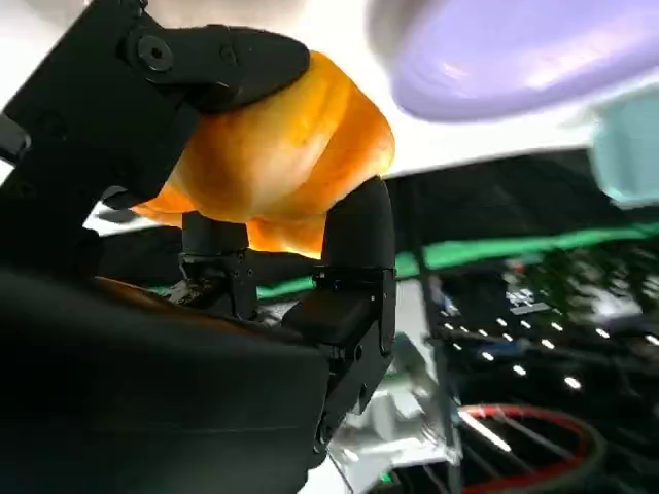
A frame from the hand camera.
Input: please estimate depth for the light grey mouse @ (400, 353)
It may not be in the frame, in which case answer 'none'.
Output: none
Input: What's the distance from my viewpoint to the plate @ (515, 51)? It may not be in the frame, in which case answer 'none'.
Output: 0.23 metres
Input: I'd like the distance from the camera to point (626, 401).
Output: 3.56 metres
